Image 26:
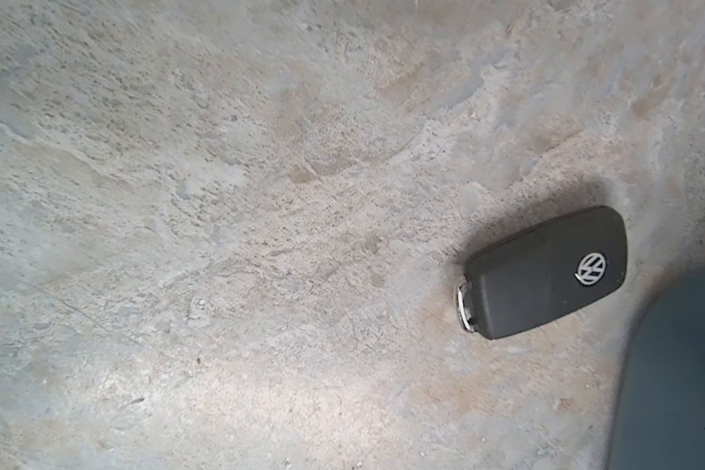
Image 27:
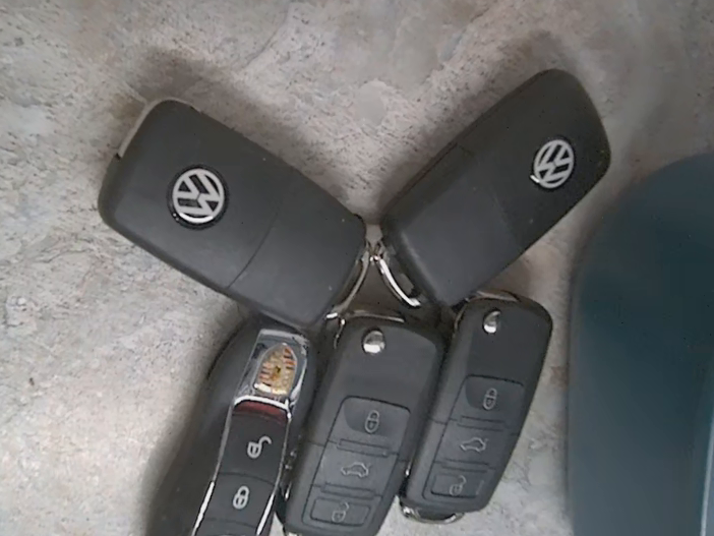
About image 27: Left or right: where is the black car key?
left
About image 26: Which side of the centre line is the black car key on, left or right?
right
